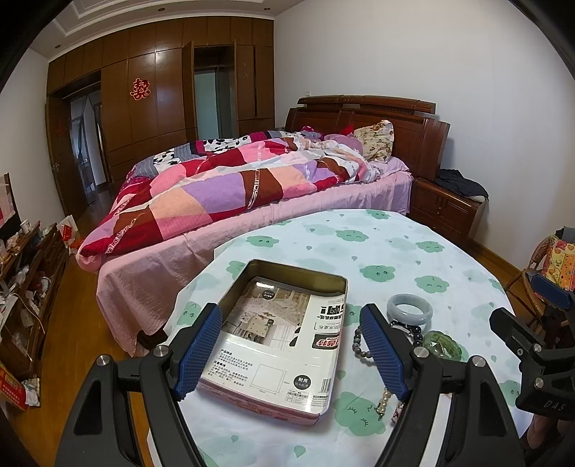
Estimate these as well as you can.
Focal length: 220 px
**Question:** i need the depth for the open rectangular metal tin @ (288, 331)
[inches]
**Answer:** 10.8

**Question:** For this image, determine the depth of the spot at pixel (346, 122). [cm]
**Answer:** 182.4

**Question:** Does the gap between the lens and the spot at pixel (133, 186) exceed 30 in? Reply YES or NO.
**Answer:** YES

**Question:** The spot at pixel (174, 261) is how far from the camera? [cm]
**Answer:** 72.0

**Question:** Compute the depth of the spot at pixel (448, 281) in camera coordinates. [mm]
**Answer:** 330

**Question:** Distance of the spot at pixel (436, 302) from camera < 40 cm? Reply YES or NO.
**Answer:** YES

